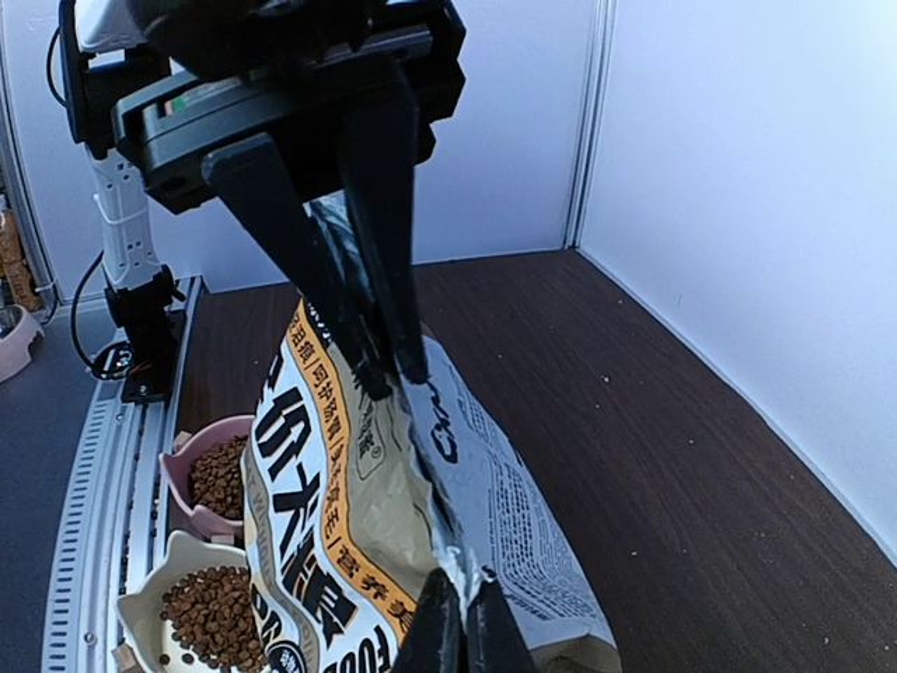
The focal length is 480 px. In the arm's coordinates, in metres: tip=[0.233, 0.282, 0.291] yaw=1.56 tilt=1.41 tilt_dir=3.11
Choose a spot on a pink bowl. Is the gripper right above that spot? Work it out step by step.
Pink bowl: pixel (210, 525)
Where the gripper would land: below the picture
Gap right in the picture ≈ -0.183 m
Gap up in the picture ≈ 0.140 m
Picture right, in the arm's axes = (cos(yaw), sin(yaw)) = (cos(1.56), sin(1.56)) = (0.011, 1.000)
Picture up, in the arm's axes = (-sin(yaw), cos(yaw)) = (-1.000, 0.011)
Move = gap right × picture right + gap up × picture up = -0.183 × (0.011, 1.000) + 0.140 × (-1.000, 0.011) = (-0.142, -0.181) m
Target = tip + move = (0.233, 0.282) + (-0.142, -0.181) = (0.091, 0.101) m
Distance to move = √((-0.142)² + (-0.181)²) = 0.230 m
Lined up (within 0.02 m)? 0.230 ≥ 0.02, so no
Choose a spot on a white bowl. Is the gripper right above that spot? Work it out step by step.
White bowl: pixel (188, 554)
Where the gripper would land: below the picture
Gap right in the picture ≈ -0.194 m
Gap up in the picture ≈ 0.111 m
Picture right, in the arm's axes = (cos(yaw), sin(yaw)) = (cos(1.56), sin(1.56)) = (0.011, 1.000)
Picture up, in the arm's axes = (-sin(yaw), cos(yaw)) = (-1.000, 0.011)
Move = gap right × picture right + gap up × picture up = -0.194 × (0.011, 1.000) + 0.111 × (-1.000, 0.011) = (-0.113, -0.193) m
Target = tip + move = (0.233, 0.282) + (-0.113, -0.193) = (0.120, 0.089) m
Distance to move = √((-0.113)² + (-0.193)²) = 0.224 m
Lined up (within 0.02 m)? 0.224 ≥ 0.02, so no
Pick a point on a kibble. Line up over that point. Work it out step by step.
Kibble: pixel (216, 483)
Where the gripper would land: below the picture
Gap right in the picture ≈ -0.199 m
Gap up in the picture ≈ 0.191 m
Picture right, in the arm's axes = (cos(yaw), sin(yaw)) = (cos(1.56), sin(1.56)) = (0.011, 1.000)
Picture up, in the arm's axes = (-sin(yaw), cos(yaw)) = (-1.000, 0.011)
Move = gap right × picture right + gap up × picture up = -0.199 × (0.011, 1.000) + 0.191 × (-1.000, 0.011) = (-0.193, -0.197) m
Target = tip + move = (0.233, 0.282) + (-0.193, -0.197) = (0.040, 0.085) m
Distance to move = √((-0.193)² + (-0.197)²) = 0.276 m
Lined up before the move (within 0.02 m)? 0.276 ≥ 0.02, so no
